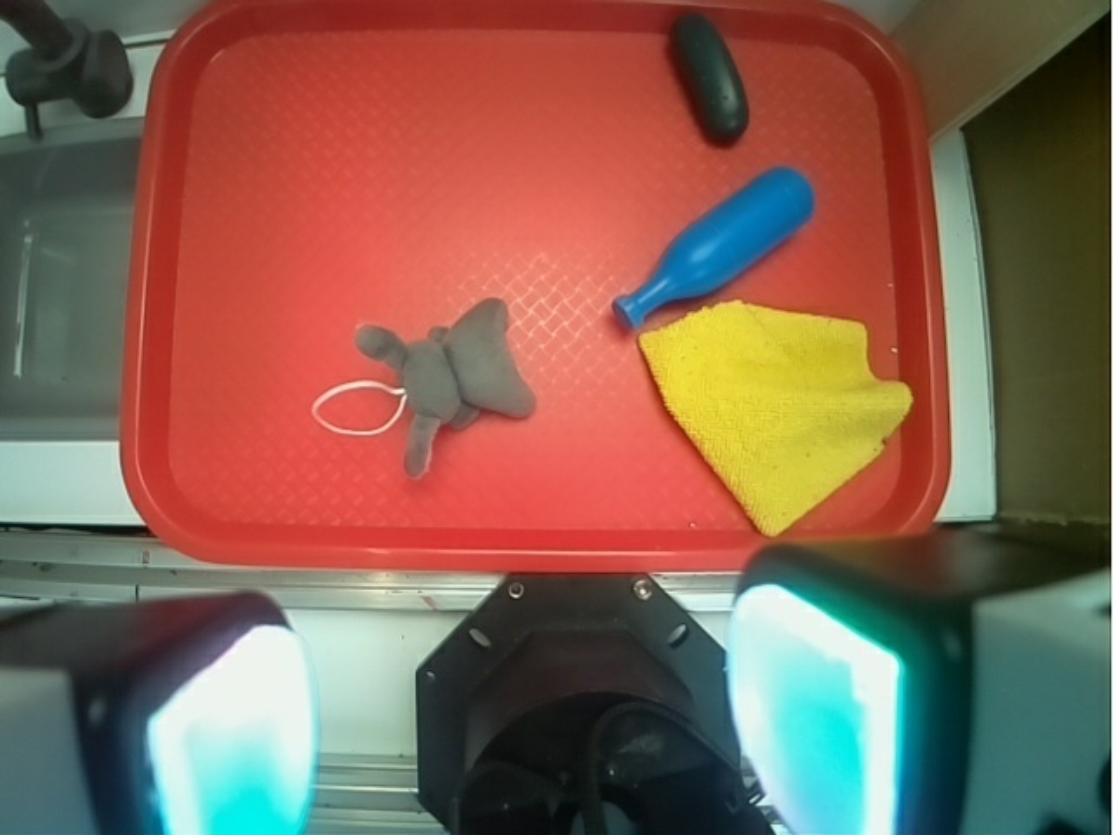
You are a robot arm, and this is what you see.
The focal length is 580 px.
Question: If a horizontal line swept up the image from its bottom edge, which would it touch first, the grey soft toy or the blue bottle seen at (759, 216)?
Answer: The grey soft toy.

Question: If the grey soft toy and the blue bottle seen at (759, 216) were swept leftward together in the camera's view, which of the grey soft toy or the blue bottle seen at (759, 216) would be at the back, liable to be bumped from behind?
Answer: The blue bottle.

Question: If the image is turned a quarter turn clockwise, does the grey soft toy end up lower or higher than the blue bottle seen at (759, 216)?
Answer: Higher.

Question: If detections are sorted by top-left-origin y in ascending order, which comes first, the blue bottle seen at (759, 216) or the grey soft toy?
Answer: The blue bottle.

